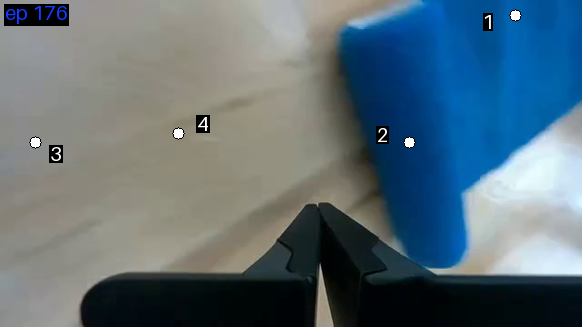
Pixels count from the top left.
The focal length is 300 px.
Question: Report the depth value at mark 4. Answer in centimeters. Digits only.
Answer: 9.5

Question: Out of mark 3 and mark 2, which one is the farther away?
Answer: mark 2

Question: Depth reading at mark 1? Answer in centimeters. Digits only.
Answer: 13.8

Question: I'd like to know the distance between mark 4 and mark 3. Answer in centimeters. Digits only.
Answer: 3.7

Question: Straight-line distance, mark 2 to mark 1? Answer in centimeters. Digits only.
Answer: 8.9

